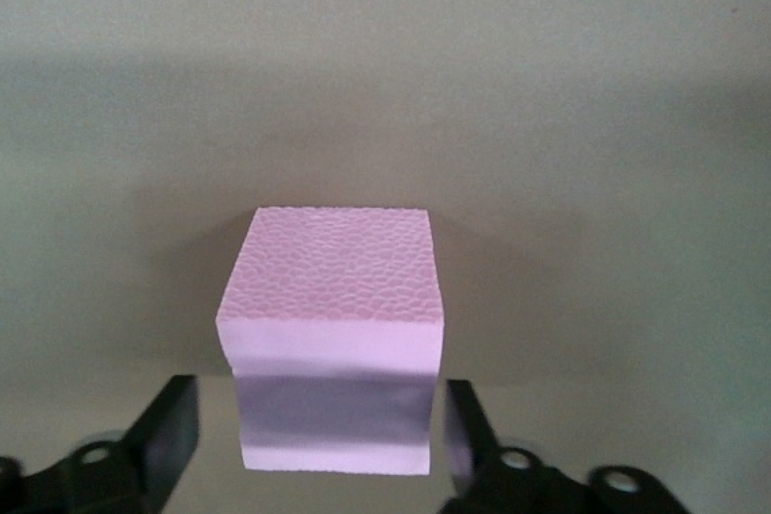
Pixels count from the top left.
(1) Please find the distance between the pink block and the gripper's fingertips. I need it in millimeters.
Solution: 47
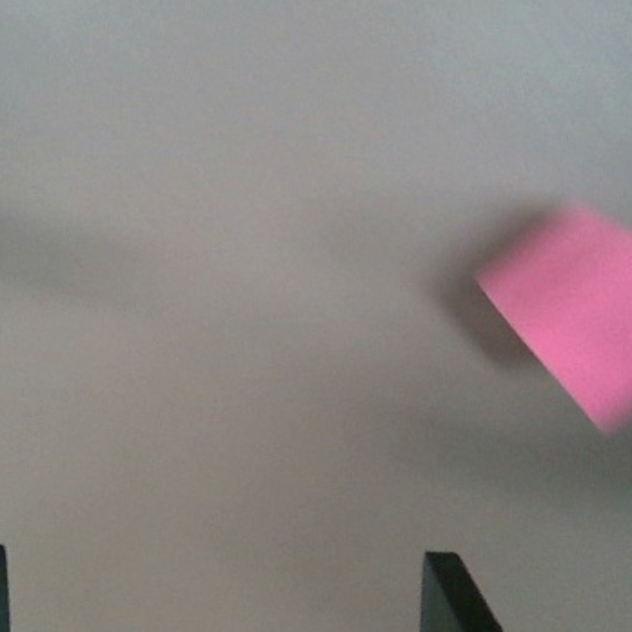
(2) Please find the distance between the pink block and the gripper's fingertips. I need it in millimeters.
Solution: 203
